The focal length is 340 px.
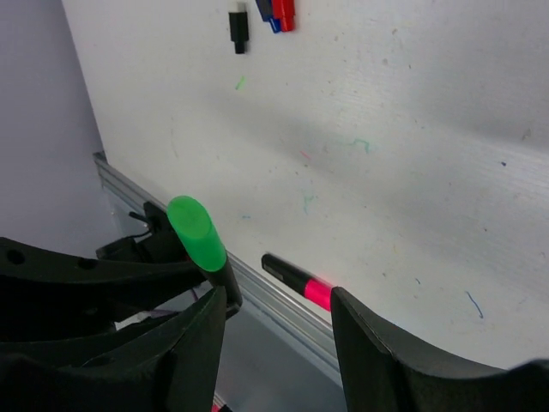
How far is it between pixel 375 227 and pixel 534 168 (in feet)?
0.409

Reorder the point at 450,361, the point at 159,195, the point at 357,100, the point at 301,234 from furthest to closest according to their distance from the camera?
the point at 159,195 > the point at 301,234 > the point at 357,100 > the point at 450,361

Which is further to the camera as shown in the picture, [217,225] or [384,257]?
[217,225]

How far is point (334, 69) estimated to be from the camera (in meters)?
0.255

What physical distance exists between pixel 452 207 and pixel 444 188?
0.049ft

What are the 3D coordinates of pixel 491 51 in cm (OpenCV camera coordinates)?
(11.7, -8.9, 18.6)

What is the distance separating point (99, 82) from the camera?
0.548 meters

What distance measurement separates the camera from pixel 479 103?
0.658 feet

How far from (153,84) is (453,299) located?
0.420 meters

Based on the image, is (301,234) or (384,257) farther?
(301,234)

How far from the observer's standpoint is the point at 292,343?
47.1cm

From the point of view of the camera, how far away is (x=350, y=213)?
12.04 inches

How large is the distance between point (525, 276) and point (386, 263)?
10.5 cm

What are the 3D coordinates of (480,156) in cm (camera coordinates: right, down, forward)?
(12.7, -3.5, 21.2)

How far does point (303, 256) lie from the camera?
14.88 inches

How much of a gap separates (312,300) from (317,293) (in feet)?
0.049

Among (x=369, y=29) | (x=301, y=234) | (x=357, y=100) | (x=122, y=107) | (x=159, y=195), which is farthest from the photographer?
(x=159, y=195)

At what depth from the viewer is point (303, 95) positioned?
0.934 feet

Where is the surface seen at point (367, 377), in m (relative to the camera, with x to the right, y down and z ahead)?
(0.023, 0.044, 0.089)

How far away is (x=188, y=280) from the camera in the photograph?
0.206 meters

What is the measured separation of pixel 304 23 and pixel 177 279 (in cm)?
20.7

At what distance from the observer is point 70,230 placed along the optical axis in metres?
0.728

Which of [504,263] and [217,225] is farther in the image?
[217,225]
